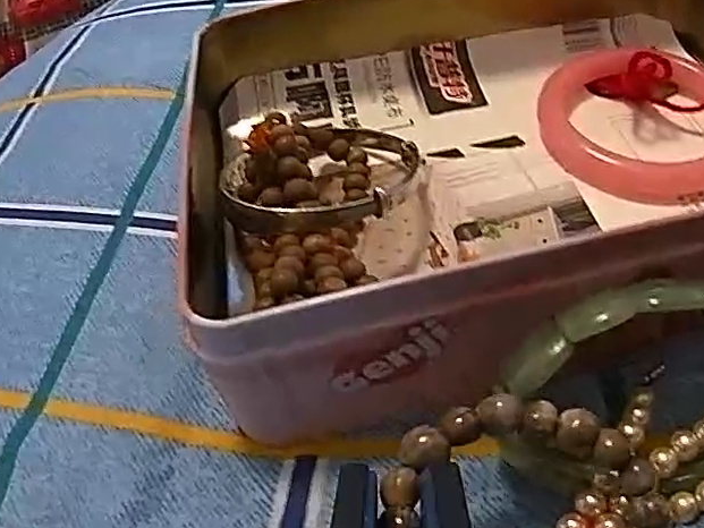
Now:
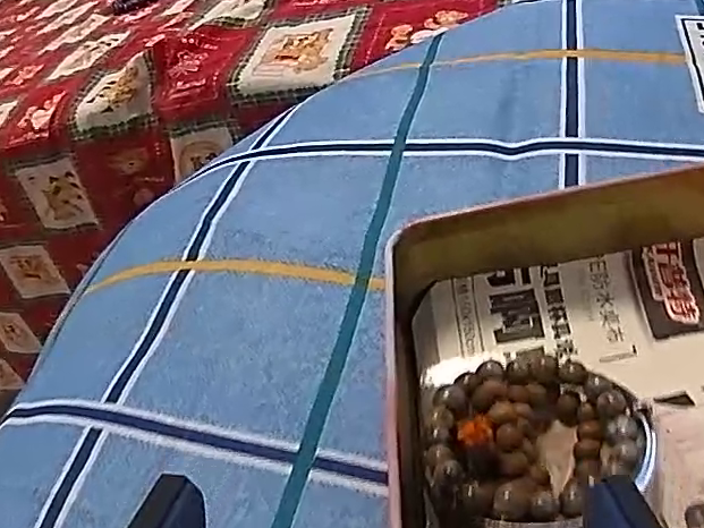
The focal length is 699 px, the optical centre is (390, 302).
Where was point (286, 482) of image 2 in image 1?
[107, 237]
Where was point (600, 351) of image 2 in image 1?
[381, 124]
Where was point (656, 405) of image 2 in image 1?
[429, 156]
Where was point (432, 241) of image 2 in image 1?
[232, 37]
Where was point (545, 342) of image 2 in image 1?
[333, 120]
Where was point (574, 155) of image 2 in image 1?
out of view
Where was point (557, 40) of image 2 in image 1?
out of view
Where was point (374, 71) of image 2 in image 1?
out of view
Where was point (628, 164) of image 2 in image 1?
hidden
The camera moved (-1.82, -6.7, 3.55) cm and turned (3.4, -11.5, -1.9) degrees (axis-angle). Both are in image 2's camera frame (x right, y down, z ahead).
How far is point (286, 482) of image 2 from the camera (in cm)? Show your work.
Same point in image 1: (107, 237)
Lens distortion: too large to triangulate
Depth by eye ≈ 20.9 cm
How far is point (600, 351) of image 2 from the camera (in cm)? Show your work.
Same point in image 1: (381, 124)
Lens distortion: small
Without the rotation = (381, 124) rotated by (-3.4, 11.5, 1.9) degrees = (527, 167)
Disparity in y = 167 - 351 = -184 px
Pixels from centre = 167 - 302 = -135 px
Depth = (focal length · move down - pixels from centre · move ahead) / disparity = (699 · (-6.7) - (-135) · 3.55) / (-184) = (-4683.3 - (-479.25)) / (-184) = -4204.05 / (-184) = 22.8 cm
